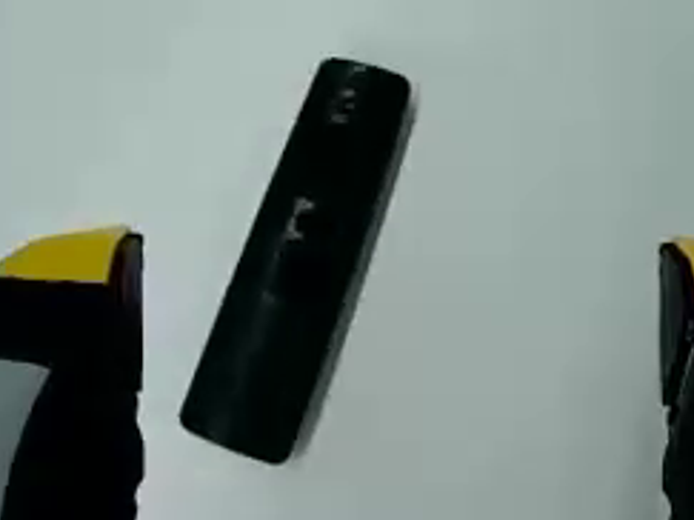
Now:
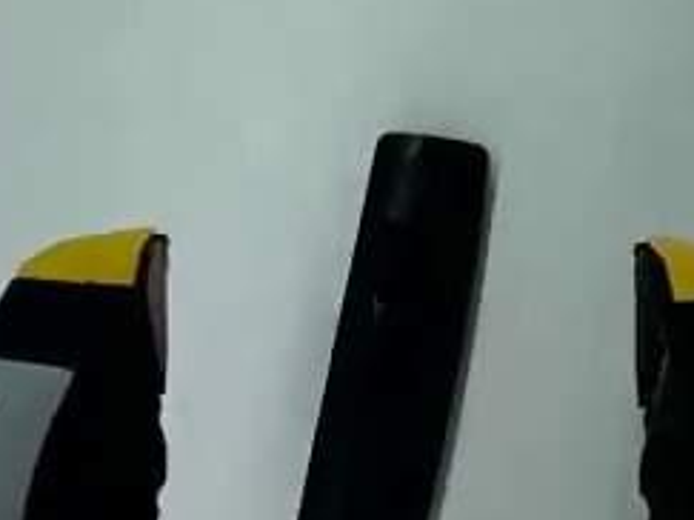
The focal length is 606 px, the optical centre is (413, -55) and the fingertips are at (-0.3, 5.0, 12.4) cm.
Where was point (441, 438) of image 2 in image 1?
[334, 320]
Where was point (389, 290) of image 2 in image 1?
[312, 182]
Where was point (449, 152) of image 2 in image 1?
[380, 78]
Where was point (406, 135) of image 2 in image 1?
[347, 60]
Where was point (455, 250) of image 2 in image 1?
[371, 157]
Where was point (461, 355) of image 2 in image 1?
[362, 245]
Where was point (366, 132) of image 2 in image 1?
[315, 65]
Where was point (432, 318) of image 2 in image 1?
[344, 212]
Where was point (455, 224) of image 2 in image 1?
[376, 135]
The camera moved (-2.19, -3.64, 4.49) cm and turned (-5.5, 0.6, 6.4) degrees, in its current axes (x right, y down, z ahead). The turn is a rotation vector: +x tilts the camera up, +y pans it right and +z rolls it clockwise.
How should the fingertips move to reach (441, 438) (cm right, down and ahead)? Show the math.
Same point in image 1: (334, 320)
Lens distortion: too large to triangulate
Depth by eye ≈ 13.4 cm
Right of the camera ≈ 0.8 cm
Down from the camera ≈ 14.5 cm
From the fingertips = (right, down, depth) − fingertips = (0.8, 14.5, 13.4) − (-0.3, 5.0, 12.4) = (1.1, 9.5, 1.0) cm
Between the fingers? no
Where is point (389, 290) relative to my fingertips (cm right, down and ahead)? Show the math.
Same point in image 1: (312, 182)
Lens distortion: too large to triangulate
Depth by eye ≈ 16.0 cm
Right of the camera ≈ -0.7 cm
Down from the camera ≈ 10.3 cm
From the fingertips = (right, down, depth) − fingertips = (-0.7, 10.3, 16.0) − (-0.3, 5.0, 12.4) = (-0.4, 5.3, 3.6) cm
Between the fingers? no
